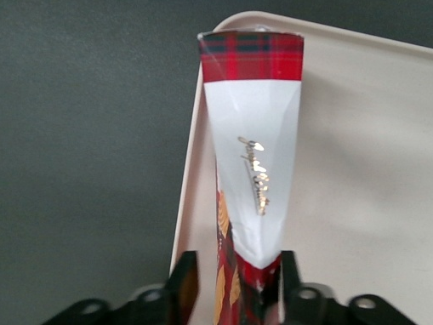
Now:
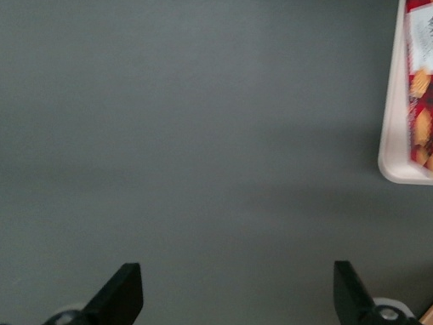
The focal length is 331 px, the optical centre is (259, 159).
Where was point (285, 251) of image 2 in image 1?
out of view
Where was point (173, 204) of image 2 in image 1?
out of view
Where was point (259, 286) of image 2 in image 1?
out of view
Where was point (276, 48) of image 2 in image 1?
out of view
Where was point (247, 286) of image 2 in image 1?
out of view
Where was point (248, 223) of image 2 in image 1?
out of view
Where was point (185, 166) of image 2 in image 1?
out of view
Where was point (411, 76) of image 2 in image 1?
[217, 196]
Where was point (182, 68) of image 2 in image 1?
out of view
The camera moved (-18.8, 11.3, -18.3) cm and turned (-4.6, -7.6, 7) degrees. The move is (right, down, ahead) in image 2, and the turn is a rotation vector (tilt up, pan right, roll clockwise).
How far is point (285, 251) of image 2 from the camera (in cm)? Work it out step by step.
Match in image 1: out of view, so can't triangulate
Depth: about 51.3 cm
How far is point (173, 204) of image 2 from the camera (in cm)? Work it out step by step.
Match in image 1: out of view, so can't triangulate
Depth: about 50.1 cm
